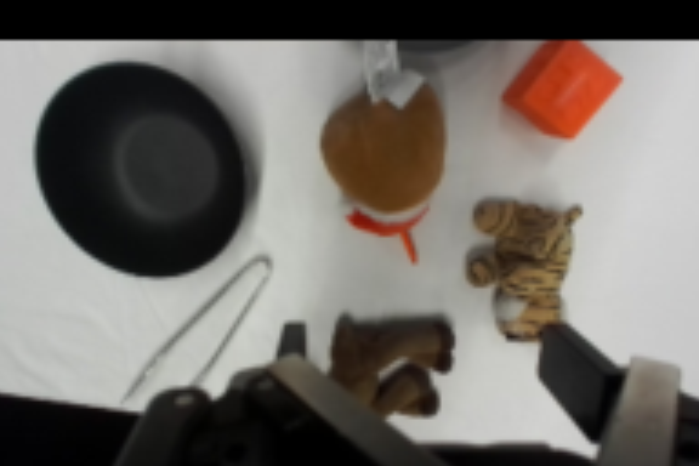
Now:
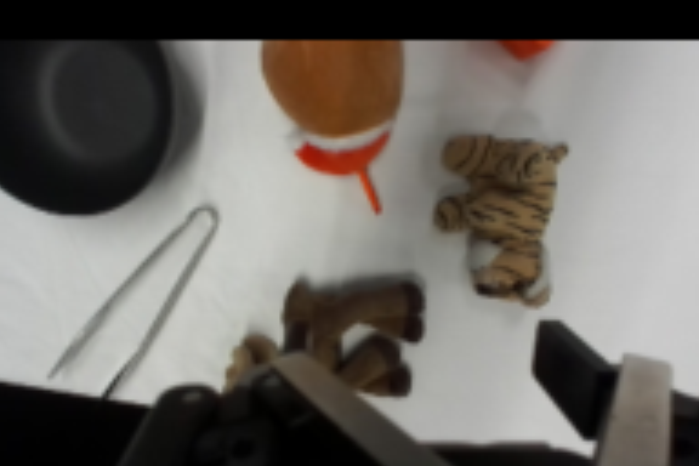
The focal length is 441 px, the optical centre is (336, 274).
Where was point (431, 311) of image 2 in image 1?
[460, 346]
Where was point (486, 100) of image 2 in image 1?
[514, 170]
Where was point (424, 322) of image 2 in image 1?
[454, 356]
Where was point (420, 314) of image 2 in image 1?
[451, 351]
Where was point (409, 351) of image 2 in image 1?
[438, 378]
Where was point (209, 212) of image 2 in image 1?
[264, 262]
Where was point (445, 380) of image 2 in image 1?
[469, 402]
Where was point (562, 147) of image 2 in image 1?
[577, 209]
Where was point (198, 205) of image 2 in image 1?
[254, 256]
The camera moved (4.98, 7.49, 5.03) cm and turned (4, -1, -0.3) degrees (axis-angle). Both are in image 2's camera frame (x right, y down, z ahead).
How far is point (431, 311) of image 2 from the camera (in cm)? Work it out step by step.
Match in image 1: (460, 346)
Lens distortion: small
With the camera's turn undone = (460, 346) rotated by (-4, 1, 0.3) degrees = (470, 379)
Parallax in y = 379 - 311 = 68 px
Pixels from centre = 379 - 274 = 105 px
Depth = (focal length · move down - pixels from centre · move ahead) / parallax = (441 · 7.49 - 105 · 5.03) / 68 = (3303.09 - 528.15) / 68 = 2774.94 / 68 = 40.8 cm
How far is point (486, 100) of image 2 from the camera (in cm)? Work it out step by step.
Match in image 1: (514, 170)
Lens distortion: small
With the camera's turn undone = (514, 170) rotated by (-4, 1, 0.3) degrees = (521, 202)
Parallax in y = 202 - 100 = 102 px
Pixels from centre = 202 - 274 = -72 px
Depth = (focal length · move down - pixels from centre · move ahead) / parallax = (441 · 7.49 - (-72) · 5.03) / 102 = (3303.09 - (-362.16)) / 102 = 3665.25 / 102 = 35.9 cm
